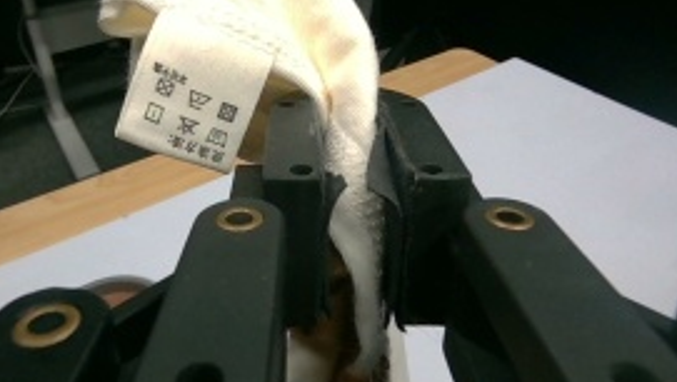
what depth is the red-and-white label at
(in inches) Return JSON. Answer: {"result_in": null}
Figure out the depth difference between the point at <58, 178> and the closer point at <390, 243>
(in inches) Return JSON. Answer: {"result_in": 60.5}
